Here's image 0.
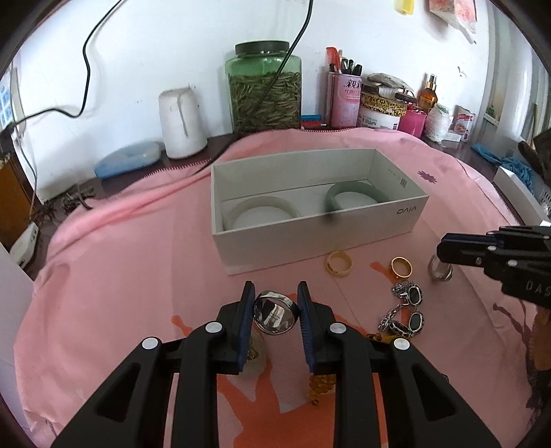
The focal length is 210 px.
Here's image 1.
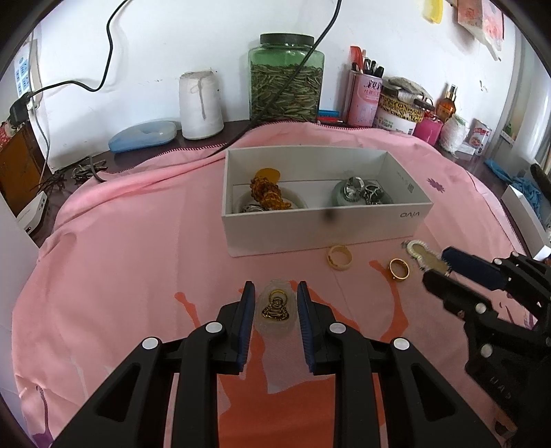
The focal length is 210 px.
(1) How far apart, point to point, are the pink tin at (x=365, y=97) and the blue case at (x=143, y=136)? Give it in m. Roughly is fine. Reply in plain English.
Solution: The distance is about 0.41 metres.
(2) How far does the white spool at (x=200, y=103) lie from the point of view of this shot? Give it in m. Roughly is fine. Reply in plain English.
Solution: Its depth is about 0.27 metres.
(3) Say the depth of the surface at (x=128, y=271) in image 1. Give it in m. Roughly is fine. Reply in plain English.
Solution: The depth is 0.15 metres.
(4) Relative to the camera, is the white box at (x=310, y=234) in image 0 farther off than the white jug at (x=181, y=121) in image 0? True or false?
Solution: false
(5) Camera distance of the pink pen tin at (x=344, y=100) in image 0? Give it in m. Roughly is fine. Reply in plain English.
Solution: The camera is 0.32 metres from the pink pen tin at (x=344, y=100) in image 0.
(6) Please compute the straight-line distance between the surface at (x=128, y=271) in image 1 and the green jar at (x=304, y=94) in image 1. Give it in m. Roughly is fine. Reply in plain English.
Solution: Just about 0.33 metres.
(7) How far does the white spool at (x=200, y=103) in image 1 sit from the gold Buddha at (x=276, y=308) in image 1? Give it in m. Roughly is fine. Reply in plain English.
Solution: Close to 0.31 metres.
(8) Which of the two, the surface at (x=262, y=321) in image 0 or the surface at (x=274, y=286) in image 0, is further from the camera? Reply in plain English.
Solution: The surface at (x=274, y=286) in image 0, by depth.
